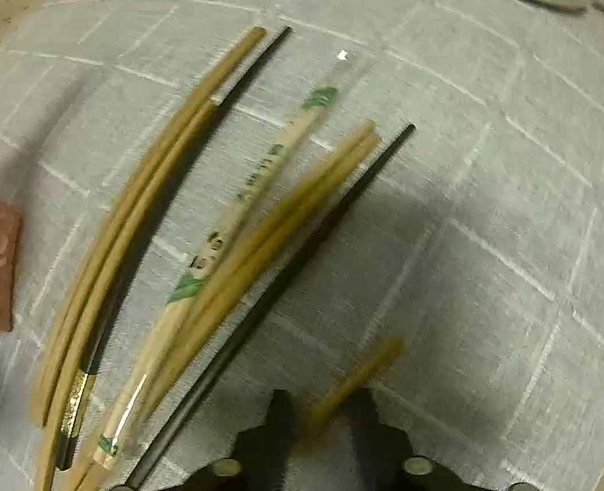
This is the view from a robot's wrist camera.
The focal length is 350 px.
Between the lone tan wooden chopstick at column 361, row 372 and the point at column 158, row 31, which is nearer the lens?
The lone tan wooden chopstick at column 361, row 372.
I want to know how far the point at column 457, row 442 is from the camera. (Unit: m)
0.107 m.
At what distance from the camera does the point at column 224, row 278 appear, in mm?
125 mm.
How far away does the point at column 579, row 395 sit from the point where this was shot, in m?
0.107 m.
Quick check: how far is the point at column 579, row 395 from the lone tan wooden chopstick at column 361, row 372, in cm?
10.1 cm.
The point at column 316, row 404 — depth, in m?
0.116 m.
